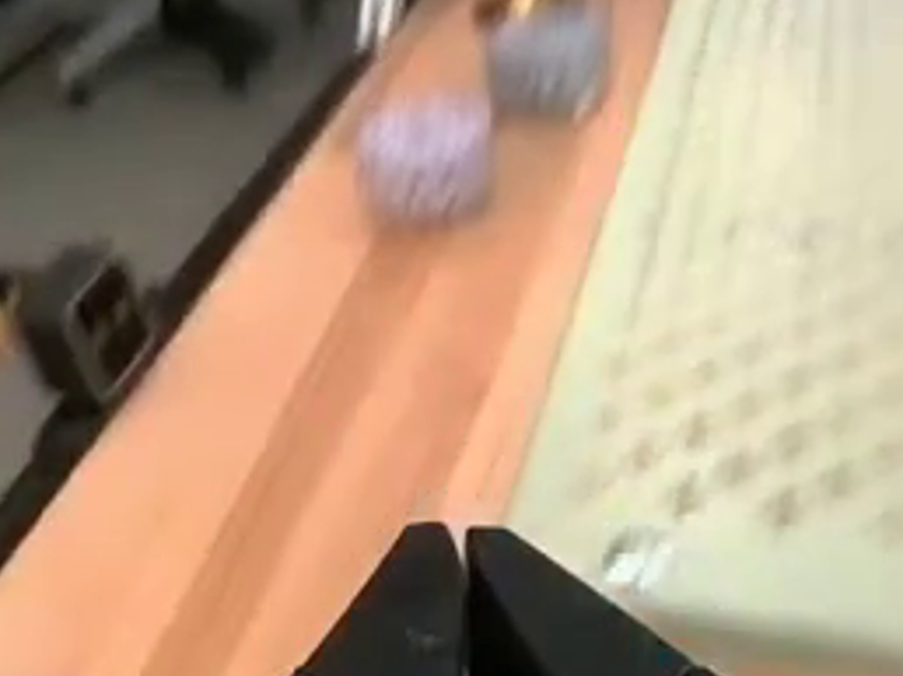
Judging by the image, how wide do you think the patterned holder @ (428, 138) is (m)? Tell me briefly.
The patterned holder @ (428, 138) has a width of 0.058 meters.
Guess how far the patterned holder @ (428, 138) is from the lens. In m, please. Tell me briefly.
The scene depth at the patterned holder @ (428, 138) is 0.489 meters.
